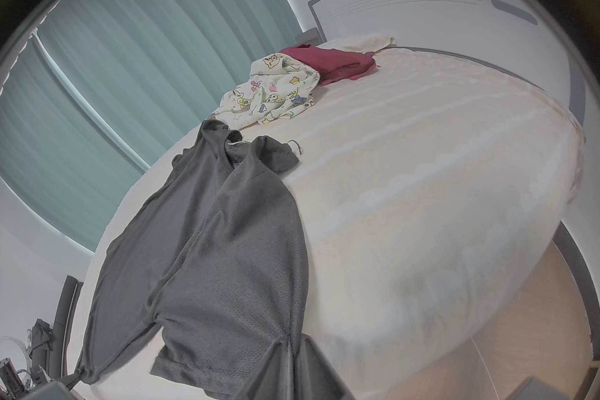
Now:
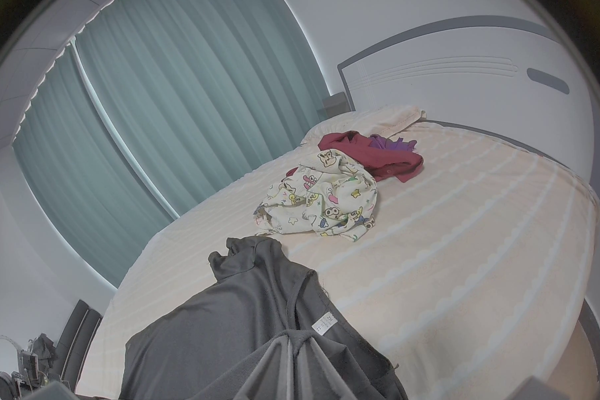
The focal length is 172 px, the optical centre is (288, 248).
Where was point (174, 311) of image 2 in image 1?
[134, 225]
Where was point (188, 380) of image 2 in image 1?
[134, 270]
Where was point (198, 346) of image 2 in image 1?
[146, 238]
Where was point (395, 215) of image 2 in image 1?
[336, 96]
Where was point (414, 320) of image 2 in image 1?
[338, 148]
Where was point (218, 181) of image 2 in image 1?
[188, 127]
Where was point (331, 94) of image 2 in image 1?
[303, 31]
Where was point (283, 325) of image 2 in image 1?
[212, 186]
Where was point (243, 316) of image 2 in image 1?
[183, 197]
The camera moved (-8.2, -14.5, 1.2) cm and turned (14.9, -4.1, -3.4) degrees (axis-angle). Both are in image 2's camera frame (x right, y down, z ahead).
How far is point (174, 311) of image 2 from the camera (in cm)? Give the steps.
Match in image 1: (134, 225)
Lens distortion: too large to triangulate
Estimated depth ≈ 36.8 cm
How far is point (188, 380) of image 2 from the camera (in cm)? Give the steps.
Match in image 1: (134, 270)
Lens distortion: too large to triangulate
Estimated depth ≈ 22.5 cm
